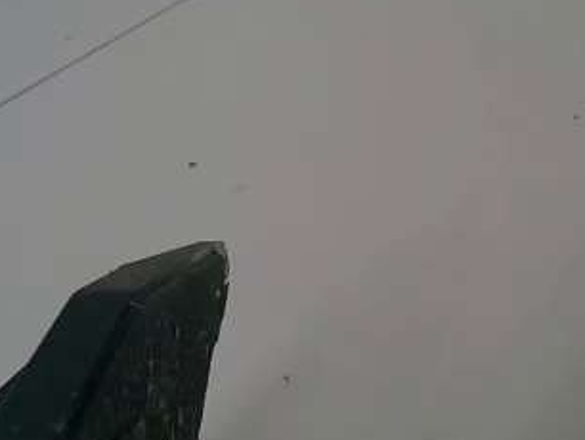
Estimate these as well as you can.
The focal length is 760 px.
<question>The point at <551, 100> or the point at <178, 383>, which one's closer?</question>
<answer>The point at <178, 383> is nearer the lens.</answer>
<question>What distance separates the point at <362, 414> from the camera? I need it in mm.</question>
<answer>The depth is 151 mm.</answer>
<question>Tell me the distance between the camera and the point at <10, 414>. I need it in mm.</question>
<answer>It's roughly 67 mm from the lens.</answer>
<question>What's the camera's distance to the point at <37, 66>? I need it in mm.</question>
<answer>The camera is 269 mm from the point at <37, 66>.</answer>
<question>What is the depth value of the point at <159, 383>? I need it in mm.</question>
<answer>It's 82 mm away.</answer>
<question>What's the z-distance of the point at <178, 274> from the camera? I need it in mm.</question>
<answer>Maybe 89 mm.</answer>
